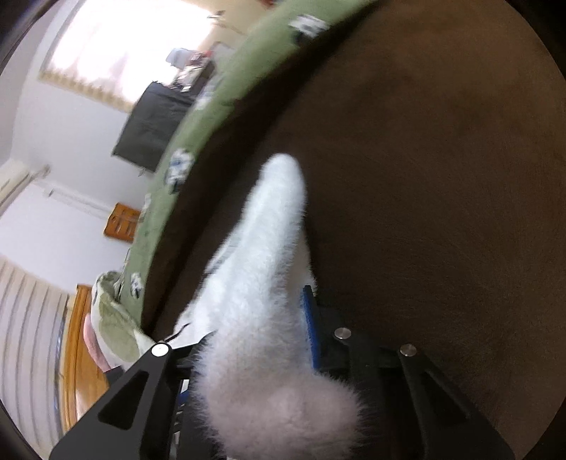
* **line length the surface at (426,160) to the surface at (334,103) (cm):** 17.8
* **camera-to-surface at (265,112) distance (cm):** 34.6
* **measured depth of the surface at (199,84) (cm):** 114.0
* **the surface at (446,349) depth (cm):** 9.5
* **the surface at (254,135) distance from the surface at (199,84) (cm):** 125.5
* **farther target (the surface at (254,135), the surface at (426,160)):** surface at (254,135)
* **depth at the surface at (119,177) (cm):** 156.7
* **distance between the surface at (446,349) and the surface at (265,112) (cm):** 40.8
